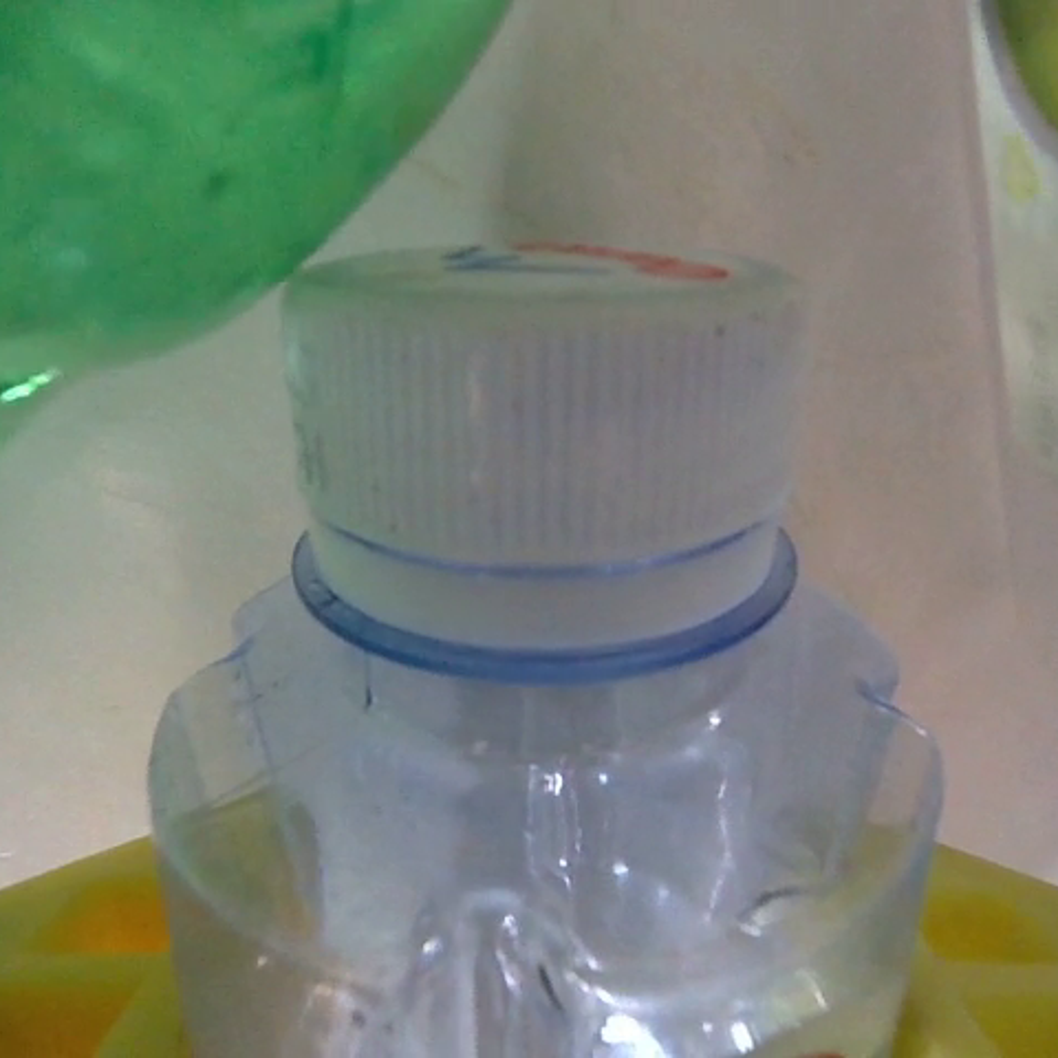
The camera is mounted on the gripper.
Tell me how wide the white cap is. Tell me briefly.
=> In reality, the white cap is 51 millimeters wide.
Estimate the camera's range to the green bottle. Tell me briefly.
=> Seen from the camera, the green bottle lies at a depth of 73 millimeters.
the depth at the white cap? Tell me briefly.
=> The z-distance from the camera to the white cap is 82 millimeters.
